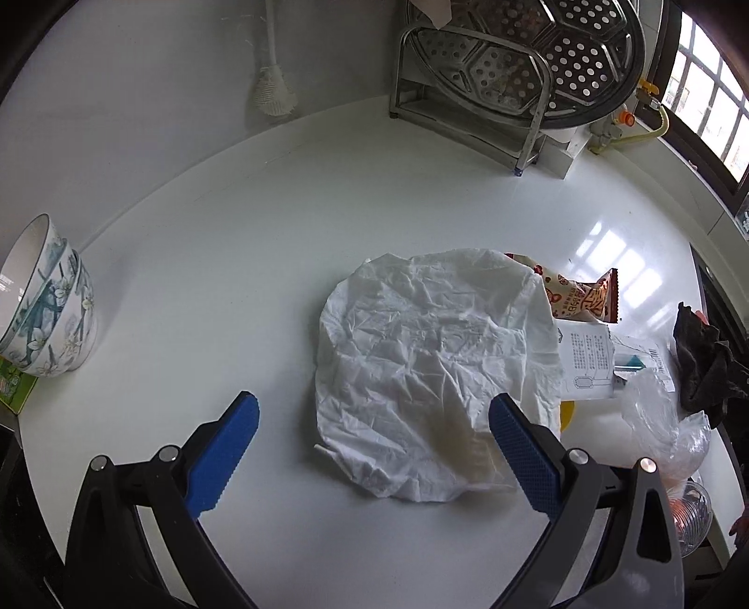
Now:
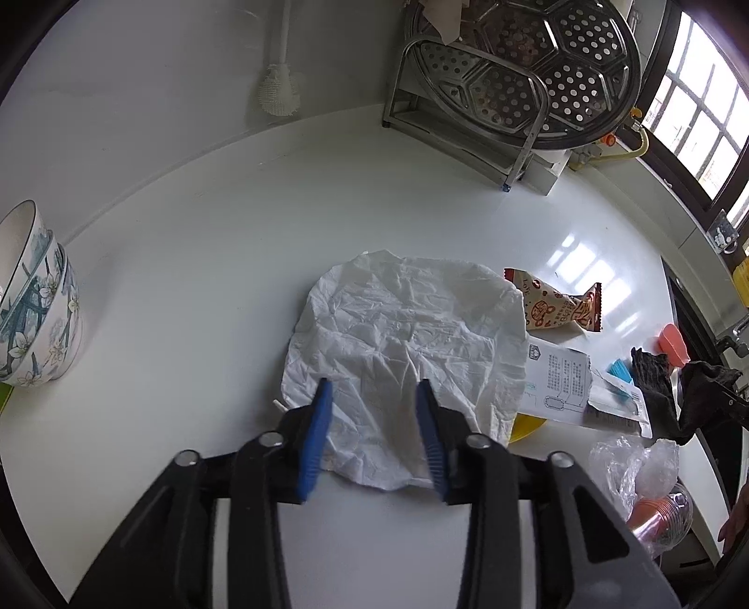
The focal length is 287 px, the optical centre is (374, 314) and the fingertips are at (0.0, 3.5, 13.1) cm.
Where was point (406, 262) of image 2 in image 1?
[414, 261]
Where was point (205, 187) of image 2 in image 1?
[209, 191]
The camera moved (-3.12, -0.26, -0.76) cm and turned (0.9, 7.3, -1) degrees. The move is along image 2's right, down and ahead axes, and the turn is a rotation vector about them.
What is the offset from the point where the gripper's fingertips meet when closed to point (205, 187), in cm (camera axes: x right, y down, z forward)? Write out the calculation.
Match in image 1: (209, 191)
Lens distortion: large, but it has little effect on this depth
Without the rotation = (209, 191) rotated by (-0.9, -7.3, 1) degrees = (160, 182)
Shift in x = 160 − 205 = -45 px
Pixels from centre = 160 − 374 = -214 px
Depth = (focal length × move right − pixels from centre × move ahead) / shift = (287 × (-3.12) − (-214) × (-0.76)) / (-45) = (-895.44 − 162.64) / (-45) = -1058.08 / (-45) = 23.5 cm
Right of the camera ≈ -17.3 cm
Down from the camera ≈ -12.9 cm
From the fingertips = (right, down, depth) − fingertips = (-17.3, -12.9, 23.5) − (0.0, 3.5, 13.1) = (-17.3, -16.4, 10.4) cm
Between the fingers? no
